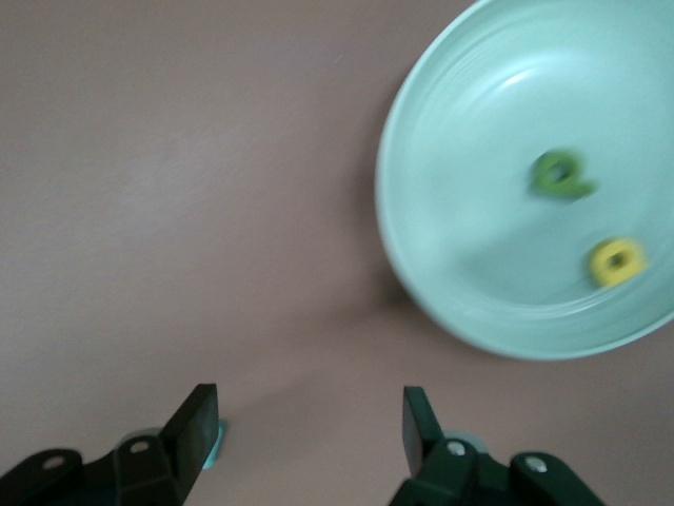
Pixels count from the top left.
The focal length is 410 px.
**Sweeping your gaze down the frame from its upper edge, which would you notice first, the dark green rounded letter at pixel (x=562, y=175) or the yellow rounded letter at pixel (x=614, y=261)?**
the dark green rounded letter

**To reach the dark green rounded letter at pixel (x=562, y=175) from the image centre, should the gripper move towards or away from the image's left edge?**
away from

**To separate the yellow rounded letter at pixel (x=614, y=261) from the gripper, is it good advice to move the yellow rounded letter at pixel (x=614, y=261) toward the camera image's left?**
no

